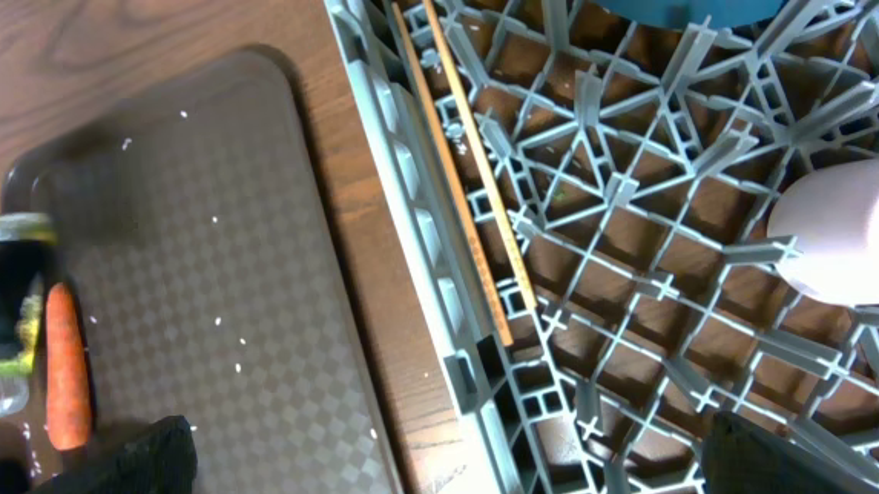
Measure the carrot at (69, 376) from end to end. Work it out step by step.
Physical size ≈ 13.1 cm
Edge pixels: (69, 292), (69, 448)
Size in pixels = 448 − 292 = 156 px
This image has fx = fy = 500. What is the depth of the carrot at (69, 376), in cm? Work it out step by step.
Distance from the camera = focal length × physical size / size in pixels = 500 × 13.1 / 156 = 42.0 cm
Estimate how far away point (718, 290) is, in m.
0.283
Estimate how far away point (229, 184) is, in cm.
38.9
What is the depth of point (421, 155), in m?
0.300
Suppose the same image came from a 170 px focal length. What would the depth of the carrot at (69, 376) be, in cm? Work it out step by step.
Distance from the camera = focal length × physical size / size in pixels = 170 × 13.1 / 156 = 14.3 cm
